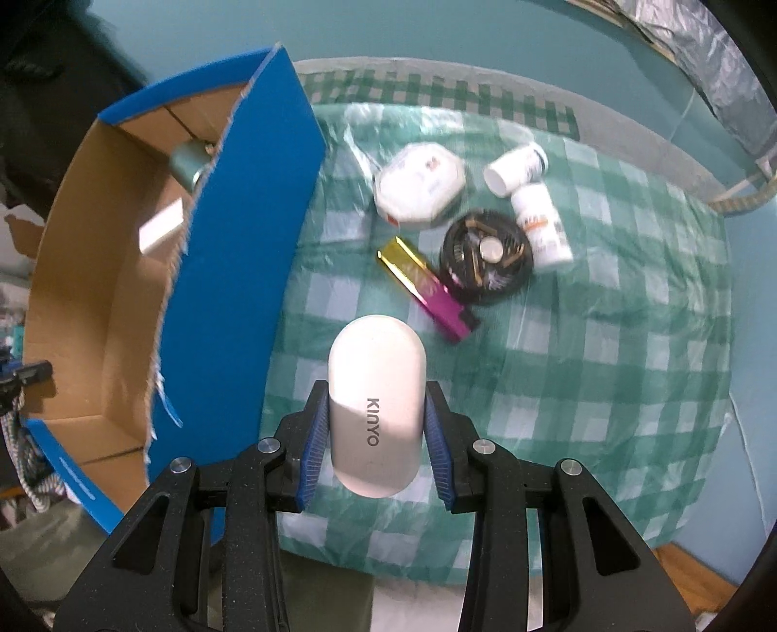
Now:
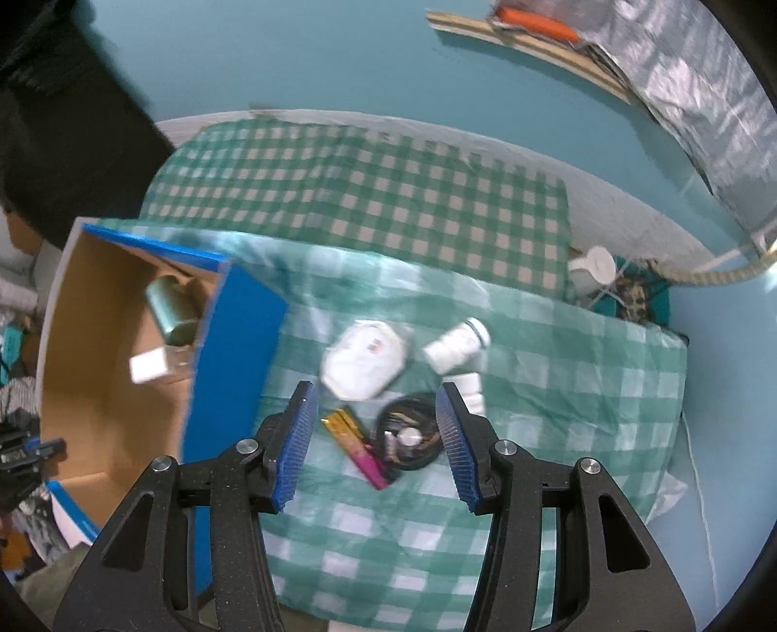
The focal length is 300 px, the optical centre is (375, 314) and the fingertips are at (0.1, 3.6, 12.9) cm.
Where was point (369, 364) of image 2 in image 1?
[428, 180]
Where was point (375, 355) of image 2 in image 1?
[433, 172]
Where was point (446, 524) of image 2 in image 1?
[540, 395]
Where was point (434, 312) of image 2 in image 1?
[485, 146]
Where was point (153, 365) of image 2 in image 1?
[167, 224]
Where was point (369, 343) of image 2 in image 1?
[425, 160]
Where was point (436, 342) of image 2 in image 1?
[497, 160]
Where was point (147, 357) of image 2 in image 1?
[161, 218]
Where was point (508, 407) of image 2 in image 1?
[581, 240]
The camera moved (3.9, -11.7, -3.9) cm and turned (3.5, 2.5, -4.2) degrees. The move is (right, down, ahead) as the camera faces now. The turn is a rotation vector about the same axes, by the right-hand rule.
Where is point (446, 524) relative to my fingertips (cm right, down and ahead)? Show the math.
In image 1: (540, 395)
Lens distortion: too large to triangulate
Estimated depth ≈ 21.9 cm
Right of the camera ≈ 6.4 cm
Down from the camera ≈ 19.2 cm
Offset = (right, down, depth) − fingertips = (6.4, 19.2, 21.9) − (0.1, 3.6, 12.9) = (6.3, 15.6, 9.0) cm
If I closed now, would that point be between the fingertips? no
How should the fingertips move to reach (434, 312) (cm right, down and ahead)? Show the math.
In image 1: (485, 146)
Lens distortion: too large to triangulate
Estimated depth ≈ 25.8 cm
Right of the camera = (x − centre x) × depth / focal length = (434 − 375) × 25.8 / 300 = 5.1 cm
Down from the camera = (y − centre y) × depth / focal length = (312 − 314) × 25.8 / 300 = -0.2 cm
Offset = (right, down, depth) − fingertips = (5.1, -0.2, 25.8) − (0.1, 3.6, 12.9) = (5.0, -3.8, 12.9) cm
If I closed now, would that point be between the fingertips? no
